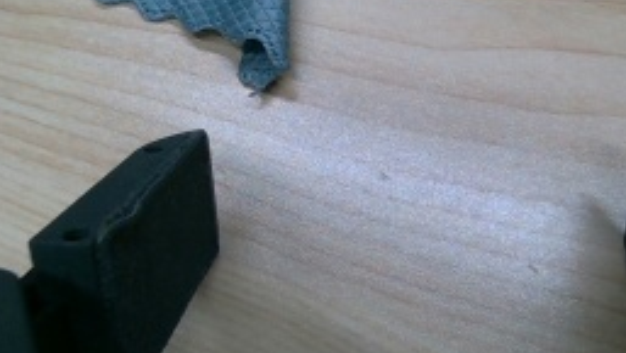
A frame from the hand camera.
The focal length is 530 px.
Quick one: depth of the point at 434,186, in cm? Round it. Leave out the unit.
10
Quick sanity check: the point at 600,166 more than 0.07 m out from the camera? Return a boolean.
True
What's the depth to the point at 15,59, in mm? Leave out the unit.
129
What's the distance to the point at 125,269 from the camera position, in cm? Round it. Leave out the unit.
7
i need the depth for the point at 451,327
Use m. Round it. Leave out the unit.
0.09
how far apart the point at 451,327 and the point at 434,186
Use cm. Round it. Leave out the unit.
3
